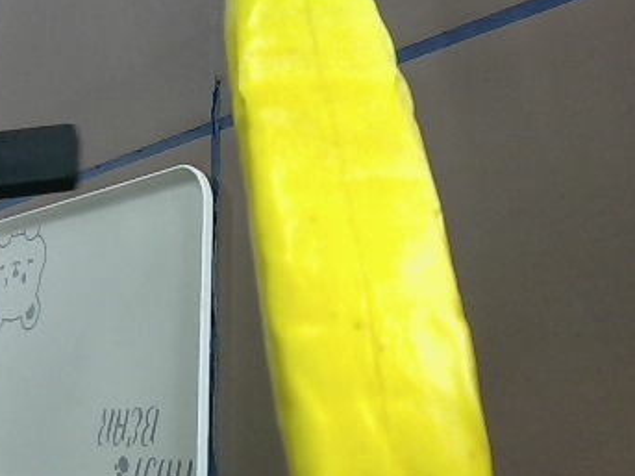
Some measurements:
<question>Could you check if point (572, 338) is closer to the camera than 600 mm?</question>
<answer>yes</answer>
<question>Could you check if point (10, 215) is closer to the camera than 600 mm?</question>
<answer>no</answer>
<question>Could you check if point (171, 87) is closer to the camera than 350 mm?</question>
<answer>no</answer>
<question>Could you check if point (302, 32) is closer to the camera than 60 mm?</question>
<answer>no</answer>
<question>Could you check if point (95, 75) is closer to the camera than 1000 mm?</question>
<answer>yes</answer>
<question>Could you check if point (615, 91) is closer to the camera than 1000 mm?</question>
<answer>yes</answer>
